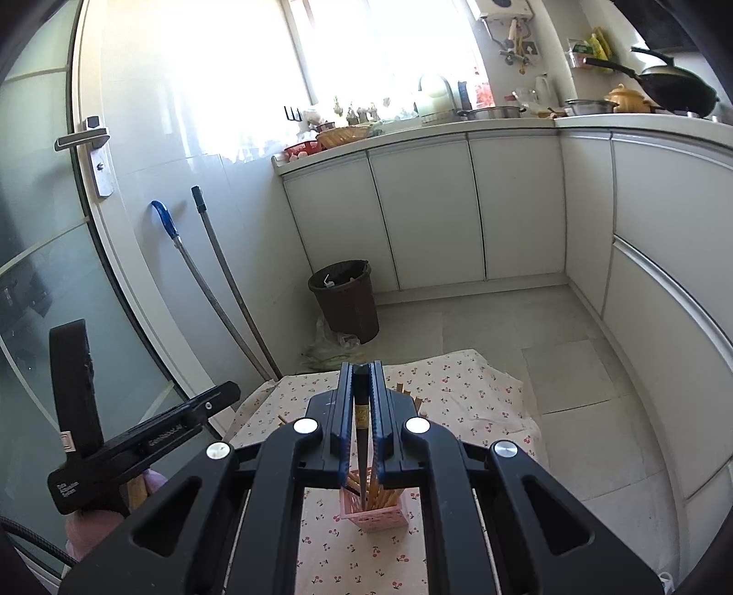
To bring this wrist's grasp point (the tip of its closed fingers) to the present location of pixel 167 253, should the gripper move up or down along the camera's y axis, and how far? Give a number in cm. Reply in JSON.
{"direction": "up", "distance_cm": 15.9}

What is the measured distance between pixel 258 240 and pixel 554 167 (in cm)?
119.5

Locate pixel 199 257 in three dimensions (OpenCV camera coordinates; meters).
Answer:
(-0.452, -0.126, 0.690)

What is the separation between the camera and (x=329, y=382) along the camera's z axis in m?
0.63

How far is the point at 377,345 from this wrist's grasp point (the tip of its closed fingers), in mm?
1022

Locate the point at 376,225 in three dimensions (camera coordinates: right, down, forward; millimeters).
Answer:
(61, -322, 1155)

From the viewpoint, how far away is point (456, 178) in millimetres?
977

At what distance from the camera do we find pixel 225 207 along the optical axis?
0.80 metres

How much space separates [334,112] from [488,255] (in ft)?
3.96

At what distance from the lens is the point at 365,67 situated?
4.179 ft

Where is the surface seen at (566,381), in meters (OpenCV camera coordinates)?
(0.645, 0.248, 0.696)

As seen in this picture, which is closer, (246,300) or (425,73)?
(246,300)

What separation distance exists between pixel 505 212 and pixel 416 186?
38.2cm

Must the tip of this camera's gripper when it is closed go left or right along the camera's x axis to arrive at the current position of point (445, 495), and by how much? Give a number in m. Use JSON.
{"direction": "right", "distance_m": 0.018}

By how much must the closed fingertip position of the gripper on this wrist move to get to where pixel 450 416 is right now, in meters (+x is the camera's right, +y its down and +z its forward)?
(0.158, 0.168, 0.333)

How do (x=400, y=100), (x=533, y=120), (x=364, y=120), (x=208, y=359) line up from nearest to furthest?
(x=208, y=359) → (x=533, y=120) → (x=400, y=100) → (x=364, y=120)

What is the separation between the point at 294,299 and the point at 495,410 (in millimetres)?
920

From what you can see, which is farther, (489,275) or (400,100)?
(400,100)

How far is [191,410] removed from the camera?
0.13 meters

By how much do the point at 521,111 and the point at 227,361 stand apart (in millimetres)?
1532

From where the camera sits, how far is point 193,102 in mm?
610

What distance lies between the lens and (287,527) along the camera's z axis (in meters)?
0.04

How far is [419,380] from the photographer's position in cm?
56.3

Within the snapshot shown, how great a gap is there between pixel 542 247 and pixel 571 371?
0.57m

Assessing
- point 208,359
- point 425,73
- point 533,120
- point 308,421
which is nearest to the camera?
point 308,421

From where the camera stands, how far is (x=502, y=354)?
0.90m
